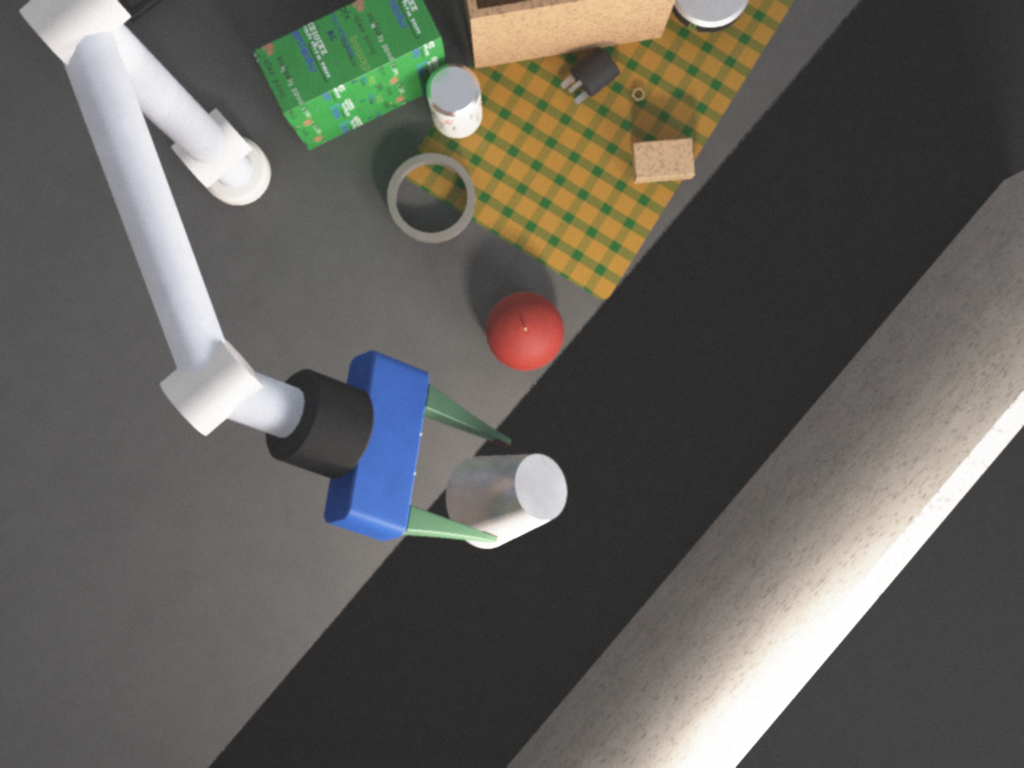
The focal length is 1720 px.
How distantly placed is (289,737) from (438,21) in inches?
50.99

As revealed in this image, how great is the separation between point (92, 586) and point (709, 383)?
46.46 inches

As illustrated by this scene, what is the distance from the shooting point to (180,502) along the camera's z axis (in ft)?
5.967

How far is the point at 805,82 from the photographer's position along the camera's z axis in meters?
2.713

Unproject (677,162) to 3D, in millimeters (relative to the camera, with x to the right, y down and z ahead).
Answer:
(172, -230, 1794)

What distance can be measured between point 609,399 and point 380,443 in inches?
53.43

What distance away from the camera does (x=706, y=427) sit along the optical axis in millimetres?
2699

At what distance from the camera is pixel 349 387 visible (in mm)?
1352

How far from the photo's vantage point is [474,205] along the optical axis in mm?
1809

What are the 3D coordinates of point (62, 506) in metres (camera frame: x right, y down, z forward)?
(-0.474, 0.129, 1.819)

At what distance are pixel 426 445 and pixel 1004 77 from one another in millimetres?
1359

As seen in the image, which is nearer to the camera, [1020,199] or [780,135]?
[1020,199]

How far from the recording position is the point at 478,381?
5.979ft

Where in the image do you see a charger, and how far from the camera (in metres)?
[592,74], 1.795 metres

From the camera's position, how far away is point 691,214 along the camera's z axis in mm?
2708

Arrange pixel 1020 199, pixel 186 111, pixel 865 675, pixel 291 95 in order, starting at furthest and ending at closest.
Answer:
pixel 865 675 > pixel 1020 199 > pixel 291 95 > pixel 186 111

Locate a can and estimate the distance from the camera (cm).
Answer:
[454, 100], 169.5 cm

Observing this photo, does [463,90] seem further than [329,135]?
No

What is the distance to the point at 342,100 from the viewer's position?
1.678 meters
